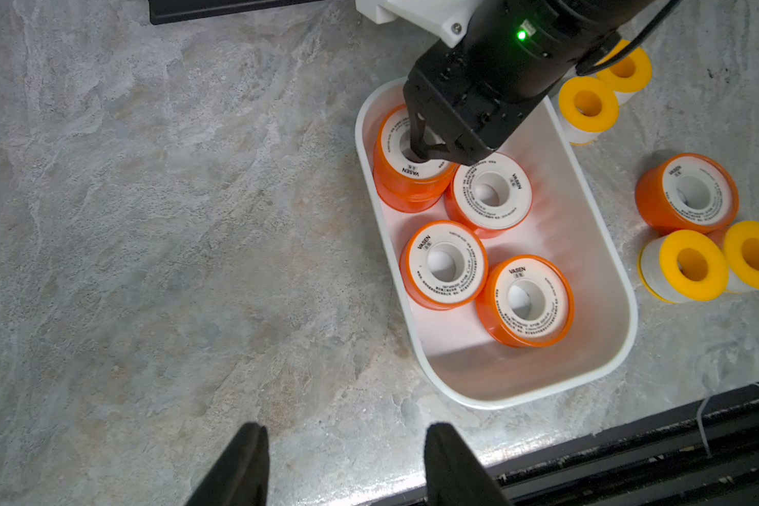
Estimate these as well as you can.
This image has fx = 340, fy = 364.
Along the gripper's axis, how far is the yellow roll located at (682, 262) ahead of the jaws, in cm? I'd say 20.5cm.
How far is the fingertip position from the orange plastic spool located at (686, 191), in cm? The orange plastic spool located at (686, 191) is 40.7cm away.
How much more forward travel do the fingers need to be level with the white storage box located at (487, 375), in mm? Around 142mm forward.
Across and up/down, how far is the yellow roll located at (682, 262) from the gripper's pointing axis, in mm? The alignment correction needed for the yellow roll located at (682, 262) in the tool frame is 301mm to the right and 68mm down.
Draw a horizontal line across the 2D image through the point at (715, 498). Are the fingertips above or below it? In the 2D image, the fingertips are above the point at (715, 498).
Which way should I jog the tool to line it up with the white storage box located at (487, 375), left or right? The white storage box located at (487, 375)? right.
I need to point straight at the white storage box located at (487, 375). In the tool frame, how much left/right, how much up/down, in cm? The in-plane displacement from the gripper axis to the white storage box located at (487, 375) amounts to 11.5cm to the right and 13.1cm down.
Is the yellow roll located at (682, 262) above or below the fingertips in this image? The yellow roll located at (682, 262) appears above the fingertips in the image.
